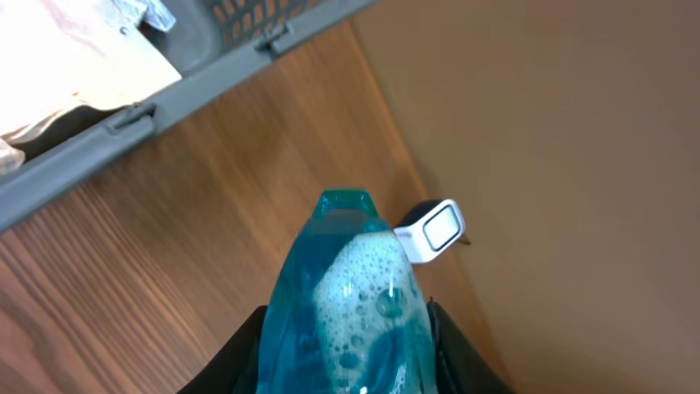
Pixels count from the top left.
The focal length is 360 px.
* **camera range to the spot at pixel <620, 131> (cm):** 51
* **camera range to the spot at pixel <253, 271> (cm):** 51
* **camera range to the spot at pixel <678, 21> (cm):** 41
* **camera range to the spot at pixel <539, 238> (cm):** 70
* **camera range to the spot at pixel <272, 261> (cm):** 53
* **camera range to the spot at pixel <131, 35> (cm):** 35
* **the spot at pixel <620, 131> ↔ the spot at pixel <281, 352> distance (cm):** 61
